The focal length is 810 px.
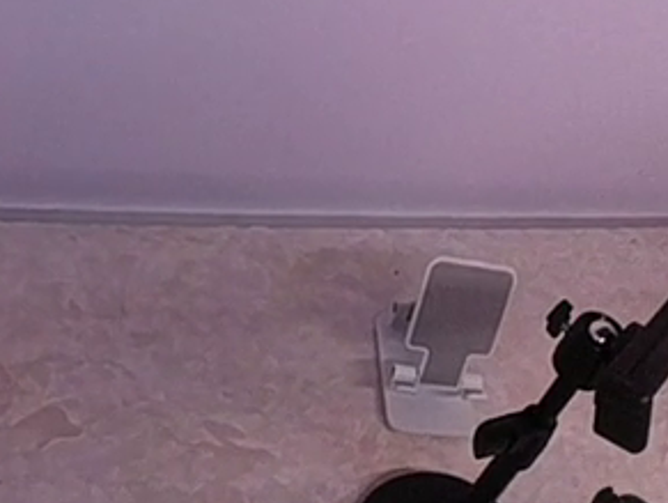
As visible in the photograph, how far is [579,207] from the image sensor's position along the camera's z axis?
2.718ft

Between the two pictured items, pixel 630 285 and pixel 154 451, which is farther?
pixel 630 285

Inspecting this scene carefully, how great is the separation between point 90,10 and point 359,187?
291mm

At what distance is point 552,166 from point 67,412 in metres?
0.508

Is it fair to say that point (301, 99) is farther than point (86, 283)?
Yes

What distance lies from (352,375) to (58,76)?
0.308 metres

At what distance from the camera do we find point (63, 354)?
524 millimetres

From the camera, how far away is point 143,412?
51.0 centimetres

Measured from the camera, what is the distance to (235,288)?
2.018 feet

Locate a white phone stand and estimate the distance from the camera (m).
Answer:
(451, 345), 0.549 m

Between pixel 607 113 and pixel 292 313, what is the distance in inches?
14.54

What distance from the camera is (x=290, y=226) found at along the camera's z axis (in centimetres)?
68.4

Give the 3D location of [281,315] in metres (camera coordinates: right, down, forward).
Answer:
(-0.039, 0.048, 0.607)

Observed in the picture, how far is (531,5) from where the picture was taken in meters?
0.639

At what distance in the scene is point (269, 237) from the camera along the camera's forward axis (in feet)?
2.192

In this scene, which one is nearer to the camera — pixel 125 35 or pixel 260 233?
pixel 125 35

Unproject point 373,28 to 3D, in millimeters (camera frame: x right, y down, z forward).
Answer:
(32, -172, 615)

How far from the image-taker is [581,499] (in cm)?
54.9
